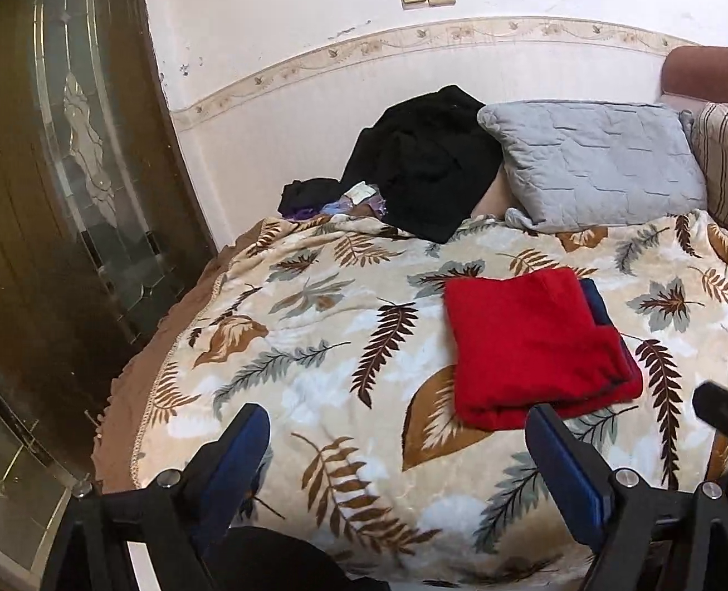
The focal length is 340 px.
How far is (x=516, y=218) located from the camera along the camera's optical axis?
686mm

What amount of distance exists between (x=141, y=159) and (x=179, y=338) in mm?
803

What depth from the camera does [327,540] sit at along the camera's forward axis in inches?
12.01

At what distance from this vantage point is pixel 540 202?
2.056 ft

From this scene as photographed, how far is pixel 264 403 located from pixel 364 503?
0.623ft

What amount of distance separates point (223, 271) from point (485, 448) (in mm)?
737

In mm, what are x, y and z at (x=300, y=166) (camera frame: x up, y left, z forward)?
(476, 240, 1188)

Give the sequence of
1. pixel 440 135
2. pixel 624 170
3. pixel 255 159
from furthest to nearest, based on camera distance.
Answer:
pixel 255 159
pixel 440 135
pixel 624 170

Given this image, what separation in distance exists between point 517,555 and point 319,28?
138.4cm

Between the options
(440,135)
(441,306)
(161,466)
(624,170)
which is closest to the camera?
(161,466)

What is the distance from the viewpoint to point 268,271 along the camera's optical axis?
0.796 m

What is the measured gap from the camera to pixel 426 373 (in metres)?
0.412

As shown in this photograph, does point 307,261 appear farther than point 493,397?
Yes

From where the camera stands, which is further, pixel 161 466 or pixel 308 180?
pixel 308 180

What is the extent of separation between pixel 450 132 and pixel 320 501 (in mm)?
914

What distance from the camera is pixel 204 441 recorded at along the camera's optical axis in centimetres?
38.6

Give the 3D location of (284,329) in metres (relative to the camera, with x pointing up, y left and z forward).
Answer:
(-0.057, 0.134, 0.567)

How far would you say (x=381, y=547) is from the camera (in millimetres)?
286

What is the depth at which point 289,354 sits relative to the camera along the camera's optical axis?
0.506 metres

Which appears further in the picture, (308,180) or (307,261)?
(308,180)

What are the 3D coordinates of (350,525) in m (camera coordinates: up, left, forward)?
(-0.234, 0.019, 0.293)

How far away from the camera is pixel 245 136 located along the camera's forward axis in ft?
3.815

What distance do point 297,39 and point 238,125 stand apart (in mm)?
397
